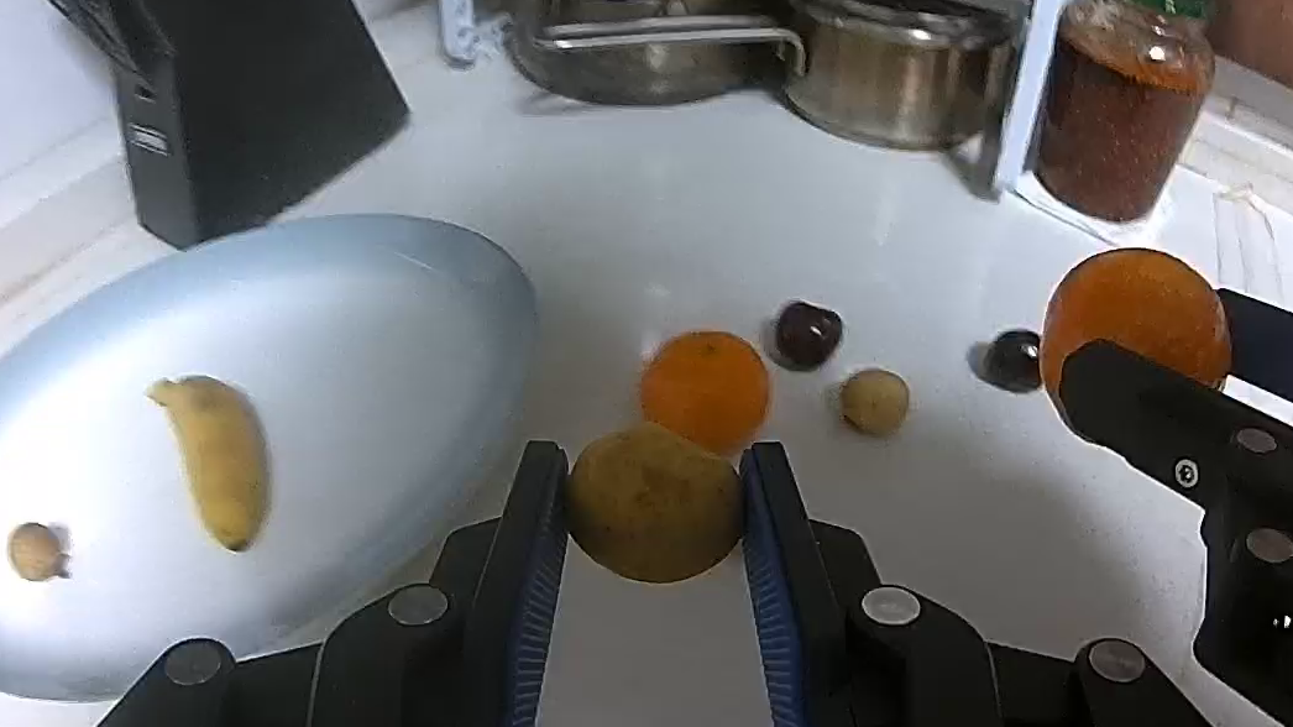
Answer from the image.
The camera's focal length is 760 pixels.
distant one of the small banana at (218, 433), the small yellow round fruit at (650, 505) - The small banana
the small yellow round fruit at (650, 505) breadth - 3 centimeters
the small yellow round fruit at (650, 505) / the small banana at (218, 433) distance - 21 centimeters
